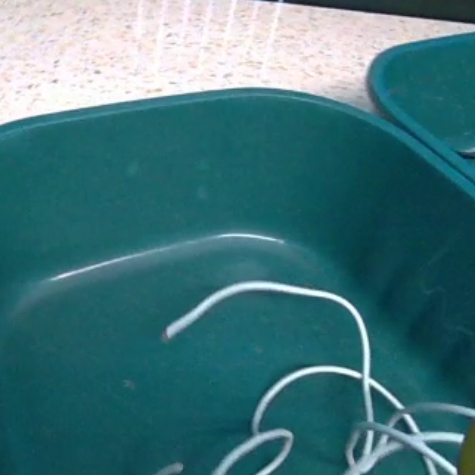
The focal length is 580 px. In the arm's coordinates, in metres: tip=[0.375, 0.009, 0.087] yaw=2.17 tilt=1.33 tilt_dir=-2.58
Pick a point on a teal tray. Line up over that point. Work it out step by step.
Teal tray: at (52, 244)
Where the gripper would land: below the image
Error right in the image ≈ -0.035 m
Error up in the image ≈ 0.098 m
Image right, in the arm's axes = (cos(yaw), sin(yaw)) = (cos(2.17), sin(2.17)) = (-0.564, 0.826)
Image up, in the arm's axes = (-sin(yaw), cos(yaw)) = (-0.826, -0.564)
Move = error right × image right + error up × image up = -0.035 × (-0.564, 0.826) + 0.098 × (-0.826, -0.564) = (-0.061, -0.084) m
New position = tip + move = (0.375, 0.009) + (-0.061, -0.084) = (0.314, -0.075) m
Length of the move = √((-0.061)² + (-0.084)²) = 0.104 m
Lined up before moving (within 0.02 m)? 0.104 ≥ 0.02, so no
